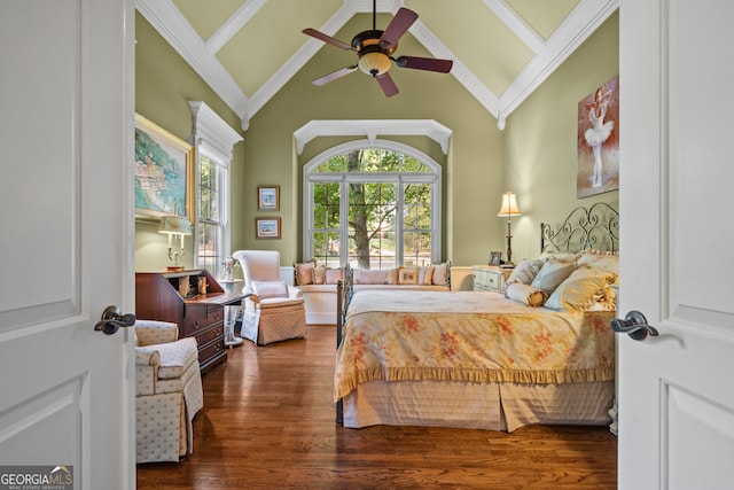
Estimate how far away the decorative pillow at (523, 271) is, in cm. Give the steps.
Opposite edges: (506, 284), (546, 261)
Actual span ≈ 41.9 cm
Span in pixels = √((546 - 506)² + (284 - 261)²) = 46 px
Focal length ≈ 360 px
Depth = focal length · actual span / span in pixels = 360 · 41.9 / 46 = 327.9 cm
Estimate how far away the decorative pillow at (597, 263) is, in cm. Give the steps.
Opposite edges: (576, 261), (618, 271)
Actual span ≈ 32.6 cm
Span in pixels = √((618 - 576)² + (271 - 261)²) = 43 px
Depth = focal length · actual span / span in pixels = 360 · 32.6 / 43 = 272.9 cm
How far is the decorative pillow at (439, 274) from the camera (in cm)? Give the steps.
Opposite edges: (441, 263), (441, 285)
Actual span ≈ 35.7 cm
Span in pixels = 285 - 263 = 22 px
Depth = focal length · actual span / span in pixels = 360 · 35.7 / 22 = 584.2 cm
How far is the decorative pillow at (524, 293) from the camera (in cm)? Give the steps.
Opposite edges: (505, 286), (545, 301)
Actual span ≈ 32.0 cm
Span in pixels = √((545 - 505)² + (301 - 286)²) = 43 px
Depth = focal length · actual span / span in pixels = 360 · 32.0 / 43 = 267.9 cm
